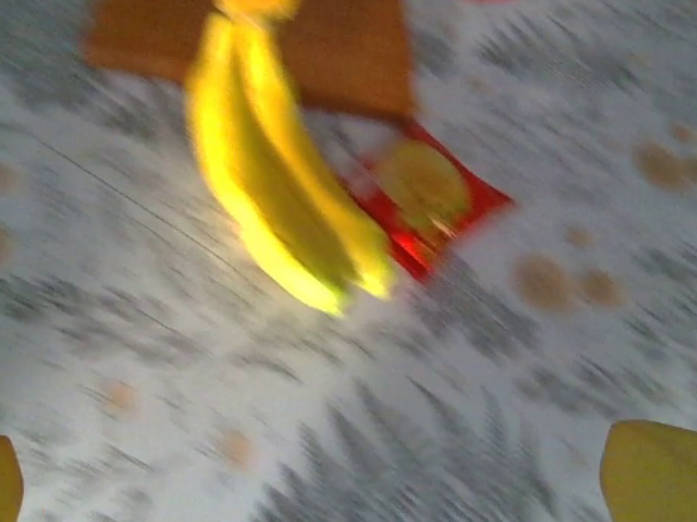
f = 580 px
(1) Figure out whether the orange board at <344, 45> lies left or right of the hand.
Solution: right
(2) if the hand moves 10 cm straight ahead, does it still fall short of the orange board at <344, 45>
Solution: yes
